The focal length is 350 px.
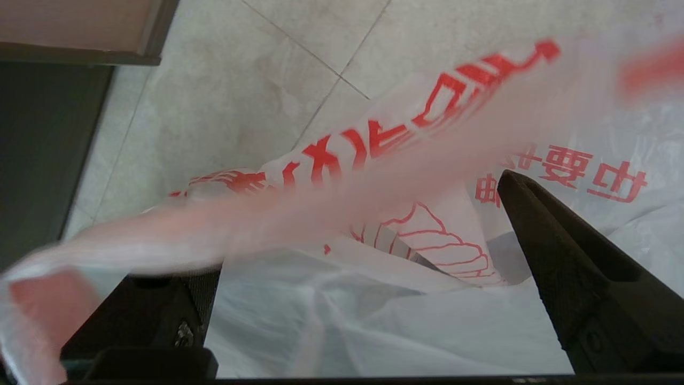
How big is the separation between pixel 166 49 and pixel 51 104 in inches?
9.56

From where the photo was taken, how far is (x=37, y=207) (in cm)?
74.9

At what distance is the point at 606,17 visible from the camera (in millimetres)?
399

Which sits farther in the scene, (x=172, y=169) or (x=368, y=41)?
(x=172, y=169)

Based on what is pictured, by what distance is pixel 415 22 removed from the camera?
463 millimetres

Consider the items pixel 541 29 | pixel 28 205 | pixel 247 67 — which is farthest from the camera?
pixel 28 205

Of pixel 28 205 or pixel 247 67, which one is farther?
pixel 28 205

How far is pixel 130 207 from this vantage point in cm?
72.3

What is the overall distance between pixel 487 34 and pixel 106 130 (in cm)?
71.0

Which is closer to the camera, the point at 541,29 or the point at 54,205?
the point at 541,29

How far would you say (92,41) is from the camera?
0.503 meters

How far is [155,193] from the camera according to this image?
0.693m

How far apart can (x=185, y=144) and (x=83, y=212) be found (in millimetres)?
353

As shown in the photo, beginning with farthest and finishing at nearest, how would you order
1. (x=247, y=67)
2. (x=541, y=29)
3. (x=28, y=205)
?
(x=28, y=205) → (x=247, y=67) → (x=541, y=29)

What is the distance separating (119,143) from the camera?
2.251 feet

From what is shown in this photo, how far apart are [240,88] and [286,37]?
0.378 ft

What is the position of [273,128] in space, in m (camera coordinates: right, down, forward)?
(-0.115, -0.109, 0.573)

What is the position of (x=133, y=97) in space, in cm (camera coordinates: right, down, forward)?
(-39.2, -18.2, 64.6)

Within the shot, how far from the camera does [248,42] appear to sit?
0.547 m

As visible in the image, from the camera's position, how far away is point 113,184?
0.723 meters

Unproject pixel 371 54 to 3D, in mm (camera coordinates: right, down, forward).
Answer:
(41, -199, 492)

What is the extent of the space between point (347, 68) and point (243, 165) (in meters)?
0.246

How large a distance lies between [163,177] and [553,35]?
2.242 feet
